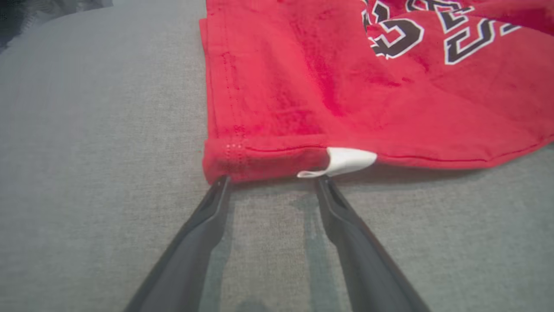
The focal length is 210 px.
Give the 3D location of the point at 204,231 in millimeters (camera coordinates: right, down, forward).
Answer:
(-24, 27, 73)

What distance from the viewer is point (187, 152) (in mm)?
142

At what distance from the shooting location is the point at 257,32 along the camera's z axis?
197 millimetres

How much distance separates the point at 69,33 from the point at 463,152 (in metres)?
0.394

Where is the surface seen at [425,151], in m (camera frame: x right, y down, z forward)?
(0.084, 0.000, 0.118)

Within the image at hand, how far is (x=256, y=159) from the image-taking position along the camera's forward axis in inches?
4.01

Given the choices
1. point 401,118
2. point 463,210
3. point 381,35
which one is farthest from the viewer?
point 381,35

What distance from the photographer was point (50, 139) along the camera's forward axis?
14.7 cm

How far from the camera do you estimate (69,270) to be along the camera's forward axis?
0.107 meters

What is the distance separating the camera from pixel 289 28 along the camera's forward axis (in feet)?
0.657

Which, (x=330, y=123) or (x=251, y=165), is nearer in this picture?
(x=251, y=165)

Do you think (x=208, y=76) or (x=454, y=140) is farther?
(x=208, y=76)

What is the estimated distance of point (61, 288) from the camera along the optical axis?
0.339 feet

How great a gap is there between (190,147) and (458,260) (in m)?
0.176

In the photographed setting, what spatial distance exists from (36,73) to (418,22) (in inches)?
14.11

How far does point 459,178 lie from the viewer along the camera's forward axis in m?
0.139

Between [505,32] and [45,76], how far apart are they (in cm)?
40.1

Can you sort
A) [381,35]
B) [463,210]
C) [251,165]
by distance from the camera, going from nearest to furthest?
[251,165]
[463,210]
[381,35]

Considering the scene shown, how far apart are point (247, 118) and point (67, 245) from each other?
0.126 metres

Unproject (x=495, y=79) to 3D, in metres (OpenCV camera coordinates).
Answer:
(0.178, -0.059, 0.163)

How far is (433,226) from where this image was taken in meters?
0.124

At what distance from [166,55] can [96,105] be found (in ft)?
0.248
